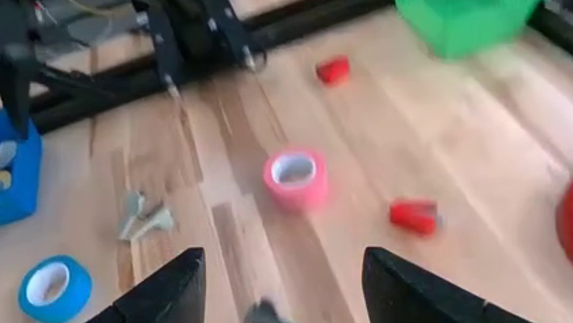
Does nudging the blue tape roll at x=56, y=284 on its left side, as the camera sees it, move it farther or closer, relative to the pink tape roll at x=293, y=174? closer
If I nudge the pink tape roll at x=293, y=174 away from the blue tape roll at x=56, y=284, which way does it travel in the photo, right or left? right
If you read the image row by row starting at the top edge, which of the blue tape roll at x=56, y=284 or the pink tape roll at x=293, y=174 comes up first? the pink tape roll
